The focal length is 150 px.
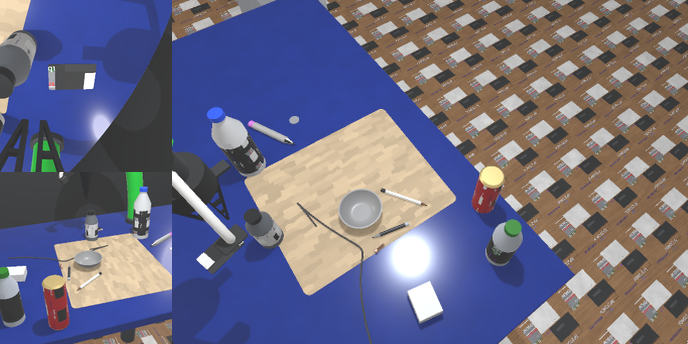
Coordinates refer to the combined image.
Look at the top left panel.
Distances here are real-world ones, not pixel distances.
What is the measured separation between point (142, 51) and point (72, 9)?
0.152m

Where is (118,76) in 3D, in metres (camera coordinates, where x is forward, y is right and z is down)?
(0.290, 0.063, -0.019)

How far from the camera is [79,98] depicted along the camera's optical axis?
30.3 centimetres

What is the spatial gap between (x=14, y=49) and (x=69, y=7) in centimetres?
11.4

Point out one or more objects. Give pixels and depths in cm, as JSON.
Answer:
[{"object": "card", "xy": [71, 76], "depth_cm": 27.0}, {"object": "bottle", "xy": [10, 64], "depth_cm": 13.2}]

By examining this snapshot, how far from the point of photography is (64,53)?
0.796 ft

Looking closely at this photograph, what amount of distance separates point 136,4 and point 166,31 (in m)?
0.179

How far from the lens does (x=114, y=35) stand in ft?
0.790

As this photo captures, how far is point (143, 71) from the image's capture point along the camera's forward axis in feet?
0.972

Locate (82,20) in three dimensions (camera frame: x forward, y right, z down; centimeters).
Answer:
(21.7, -0.3, -10.1)

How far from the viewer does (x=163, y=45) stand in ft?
1.139

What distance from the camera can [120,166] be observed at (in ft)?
1.284

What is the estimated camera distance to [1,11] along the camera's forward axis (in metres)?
0.180

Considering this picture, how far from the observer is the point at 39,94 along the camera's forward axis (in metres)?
0.281
